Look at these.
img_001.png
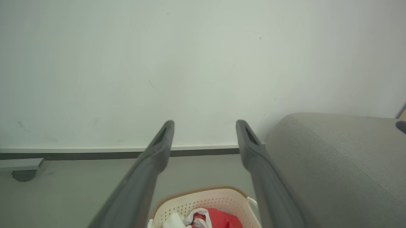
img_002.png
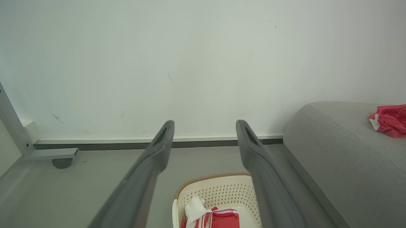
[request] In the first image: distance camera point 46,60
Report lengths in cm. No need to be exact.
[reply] 45 centimetres
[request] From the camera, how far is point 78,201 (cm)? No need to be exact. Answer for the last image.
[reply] 49 centimetres
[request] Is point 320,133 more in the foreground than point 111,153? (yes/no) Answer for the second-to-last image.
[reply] yes
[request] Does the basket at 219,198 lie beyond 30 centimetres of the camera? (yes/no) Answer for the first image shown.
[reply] yes
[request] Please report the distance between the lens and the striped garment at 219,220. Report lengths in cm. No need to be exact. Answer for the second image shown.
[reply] 43 centimetres
